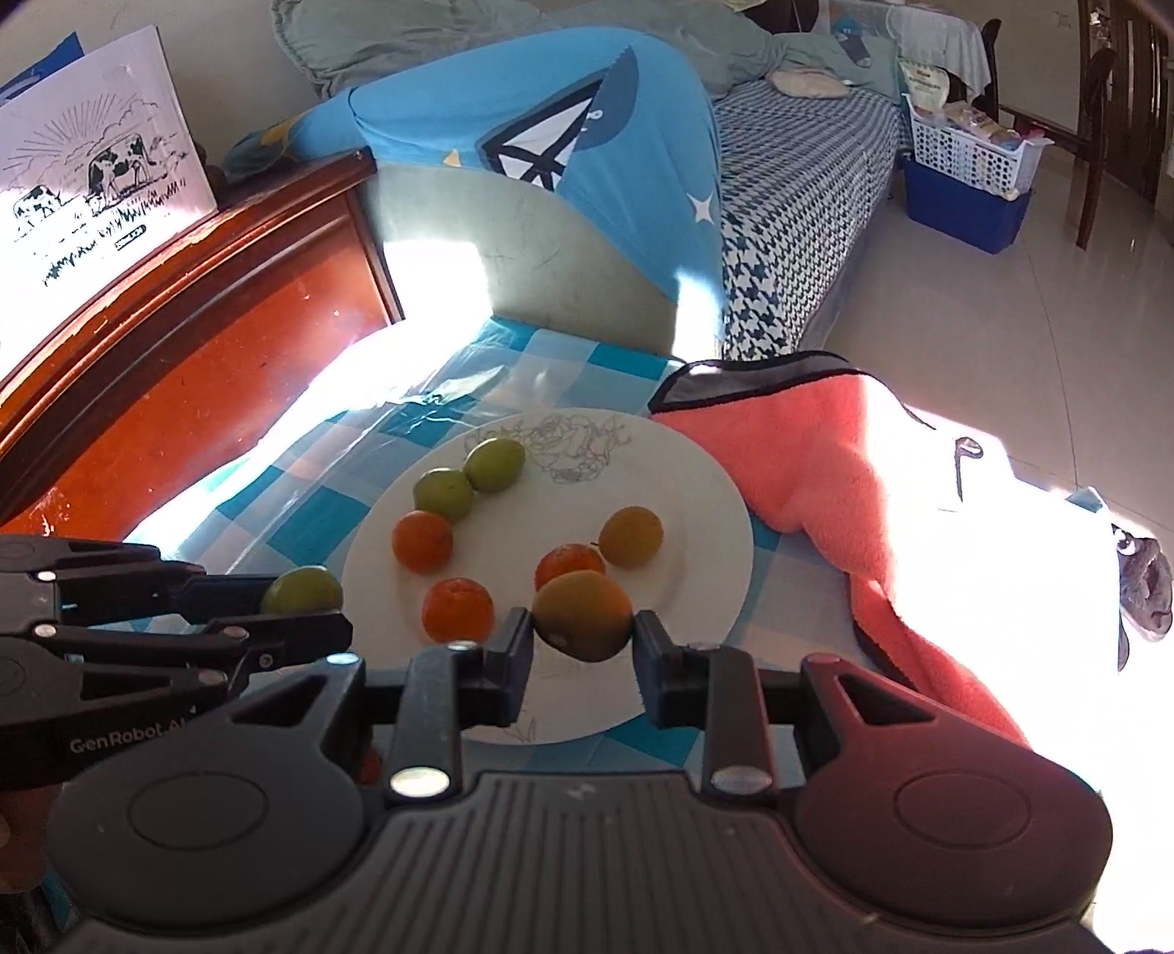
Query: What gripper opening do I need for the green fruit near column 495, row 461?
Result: approx. 3.5 centimeters
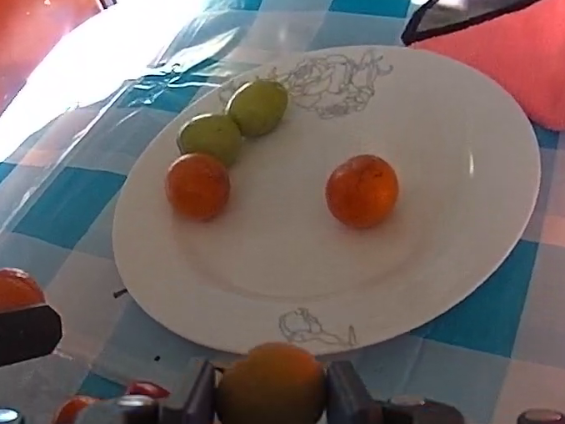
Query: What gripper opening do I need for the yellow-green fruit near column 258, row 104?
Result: approx. 3.3 centimeters
